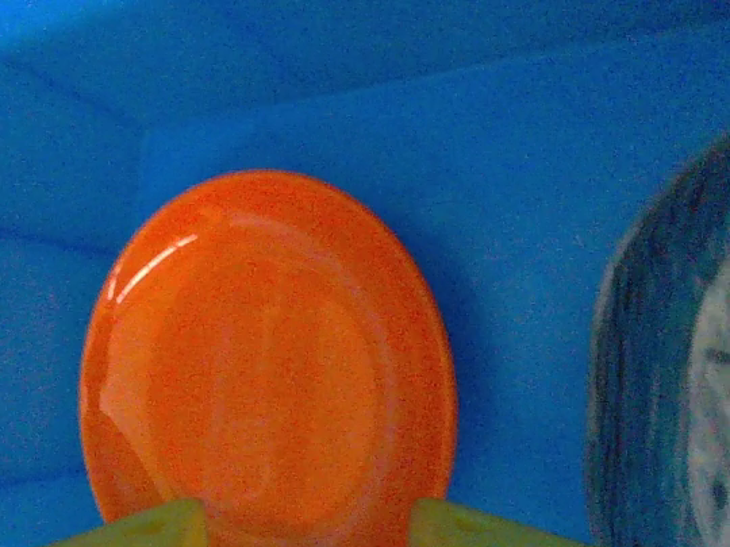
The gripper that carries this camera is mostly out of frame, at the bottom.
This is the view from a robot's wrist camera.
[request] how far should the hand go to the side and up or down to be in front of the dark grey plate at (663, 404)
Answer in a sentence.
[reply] To face the dark grey plate at (663, 404) head-on, the hand should translate 8.2 centimeters right and 0.4 centimeters up.
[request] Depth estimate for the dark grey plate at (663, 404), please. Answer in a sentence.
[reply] The depth of the dark grey plate at (663, 404) is 12.0 centimeters.
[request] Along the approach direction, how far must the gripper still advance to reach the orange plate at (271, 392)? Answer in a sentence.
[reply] Along where the gripper points, the separation between its tips and the orange plate at (271, 392) is 8.7 centimeters.
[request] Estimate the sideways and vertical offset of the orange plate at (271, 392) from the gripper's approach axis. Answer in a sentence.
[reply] In gripper coordinates, pointing the fingers straight at the orange plate at (271, 392) calls for a shift of 1.2 centimeters left and 2.9 centimeters down.
